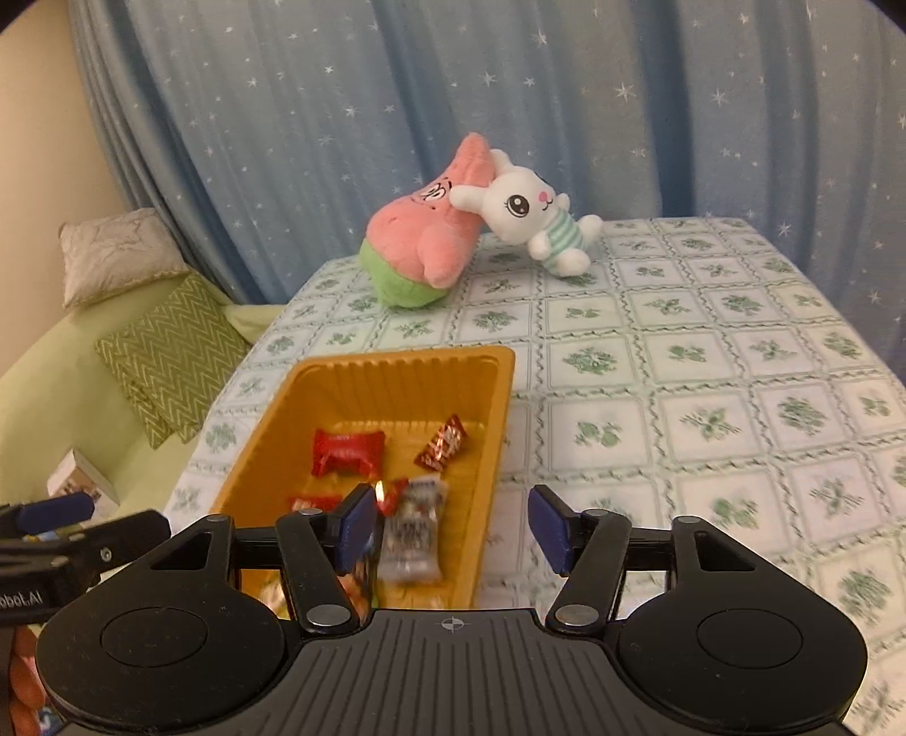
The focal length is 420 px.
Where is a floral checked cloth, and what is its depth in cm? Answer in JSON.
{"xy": [687, 376], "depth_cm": 34.2}
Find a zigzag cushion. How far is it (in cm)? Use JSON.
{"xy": [184, 349], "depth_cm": 101.3}
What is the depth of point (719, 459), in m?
0.278
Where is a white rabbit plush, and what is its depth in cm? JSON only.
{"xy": [520, 208], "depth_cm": 45.7}
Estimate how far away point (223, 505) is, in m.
0.280
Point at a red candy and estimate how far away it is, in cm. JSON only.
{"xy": [344, 453], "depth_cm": 33.9}
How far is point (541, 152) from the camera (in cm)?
67.7
